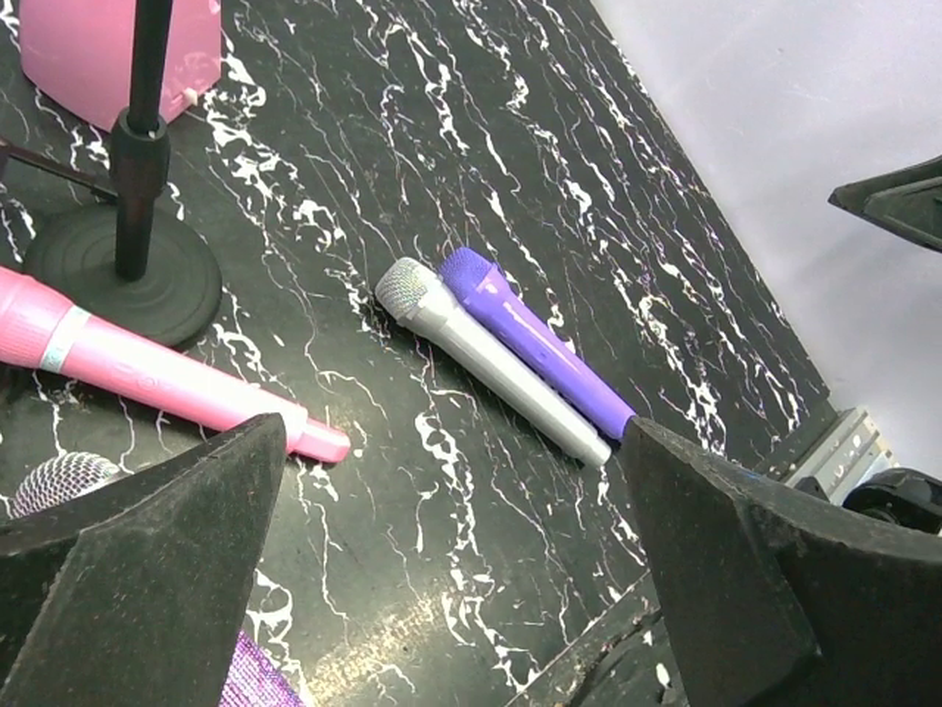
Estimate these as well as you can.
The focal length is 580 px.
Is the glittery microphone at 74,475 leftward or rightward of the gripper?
Left, no doubt.

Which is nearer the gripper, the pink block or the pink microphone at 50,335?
The pink microphone, it's closer.

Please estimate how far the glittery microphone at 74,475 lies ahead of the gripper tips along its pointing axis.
Approximately 2.0 inches.

